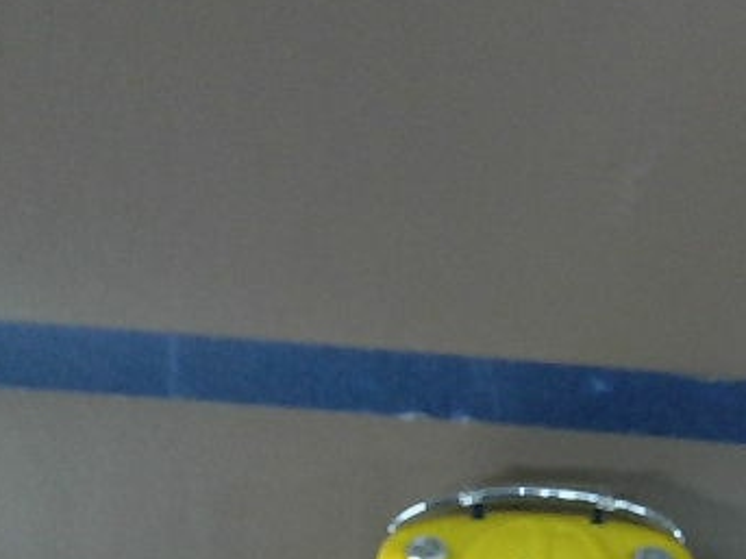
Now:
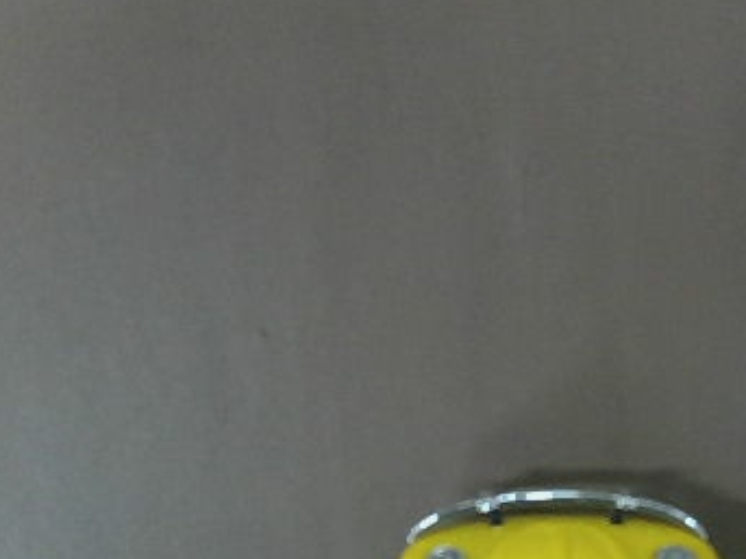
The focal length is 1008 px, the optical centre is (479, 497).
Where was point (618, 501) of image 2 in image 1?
moved
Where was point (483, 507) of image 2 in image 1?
moved
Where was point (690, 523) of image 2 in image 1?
moved
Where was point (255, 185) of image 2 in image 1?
out of view
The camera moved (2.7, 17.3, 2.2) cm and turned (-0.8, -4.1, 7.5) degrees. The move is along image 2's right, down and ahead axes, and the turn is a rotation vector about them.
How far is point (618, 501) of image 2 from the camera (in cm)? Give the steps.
Match in image 1: it moved, so can't triangulate
Depth ≈ 15.1 cm
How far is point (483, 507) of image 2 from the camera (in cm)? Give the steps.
Match in image 1: it moved, so can't triangulate
Depth ≈ 15.2 cm
